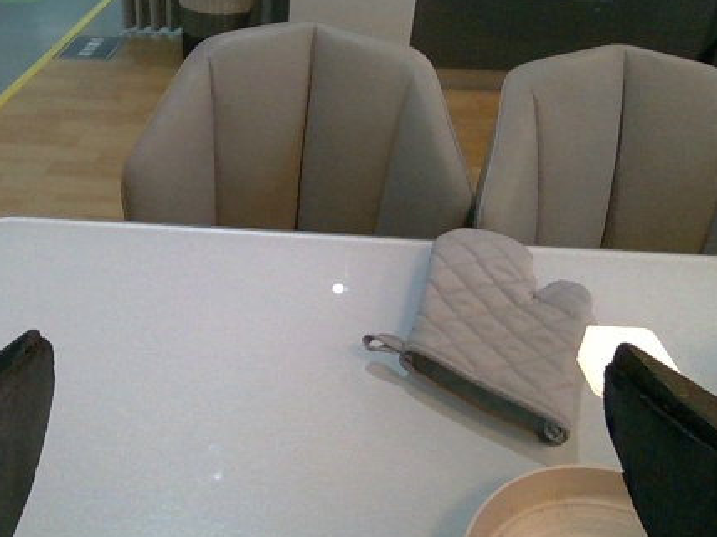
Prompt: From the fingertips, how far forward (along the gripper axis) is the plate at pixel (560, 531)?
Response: Approx. 20.1 cm.

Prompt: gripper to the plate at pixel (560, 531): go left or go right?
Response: Right.

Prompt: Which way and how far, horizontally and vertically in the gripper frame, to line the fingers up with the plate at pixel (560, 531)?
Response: Right by 19.0 cm, down by 33.3 cm.

